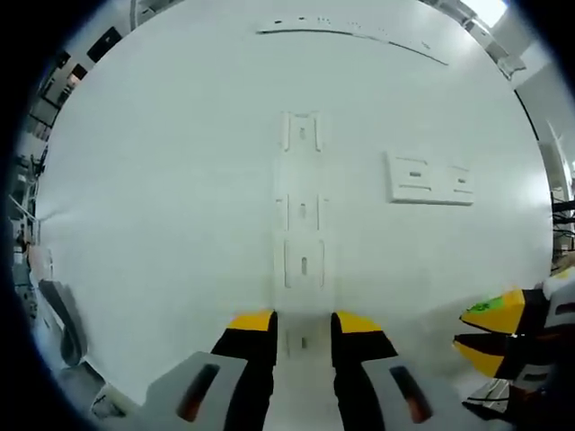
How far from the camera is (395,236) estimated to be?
4.73 inches

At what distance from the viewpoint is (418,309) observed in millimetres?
116

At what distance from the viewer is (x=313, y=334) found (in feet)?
0.377

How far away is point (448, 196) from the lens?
12.1cm

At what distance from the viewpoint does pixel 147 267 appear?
4.66 inches

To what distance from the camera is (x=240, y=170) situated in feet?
0.406

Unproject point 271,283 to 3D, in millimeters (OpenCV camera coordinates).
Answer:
(-18, 40, 118)

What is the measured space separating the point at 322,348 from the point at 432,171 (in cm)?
16.2

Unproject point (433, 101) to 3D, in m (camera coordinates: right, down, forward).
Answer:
(0.139, -0.125, 0.131)

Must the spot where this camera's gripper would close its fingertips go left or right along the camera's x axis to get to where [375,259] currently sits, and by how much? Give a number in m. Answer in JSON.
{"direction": "right", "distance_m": 0.054}

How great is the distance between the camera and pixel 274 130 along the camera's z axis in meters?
0.126

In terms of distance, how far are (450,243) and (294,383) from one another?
0.170 m

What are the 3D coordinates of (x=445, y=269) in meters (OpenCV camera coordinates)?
(0.118, 0.039, 0.118)

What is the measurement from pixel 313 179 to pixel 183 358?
0.188 meters

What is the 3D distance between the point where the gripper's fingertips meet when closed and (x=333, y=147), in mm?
106

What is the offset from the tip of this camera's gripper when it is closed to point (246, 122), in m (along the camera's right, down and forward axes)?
(-0.038, -0.126, 0.003)

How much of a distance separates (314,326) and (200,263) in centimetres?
9.0

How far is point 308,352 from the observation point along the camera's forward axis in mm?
114

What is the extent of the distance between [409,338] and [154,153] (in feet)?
0.887

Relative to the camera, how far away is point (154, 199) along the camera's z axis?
12.3 centimetres

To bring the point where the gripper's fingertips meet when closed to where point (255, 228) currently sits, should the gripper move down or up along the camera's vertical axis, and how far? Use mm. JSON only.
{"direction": "up", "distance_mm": 46}

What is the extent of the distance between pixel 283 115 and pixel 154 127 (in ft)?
0.435
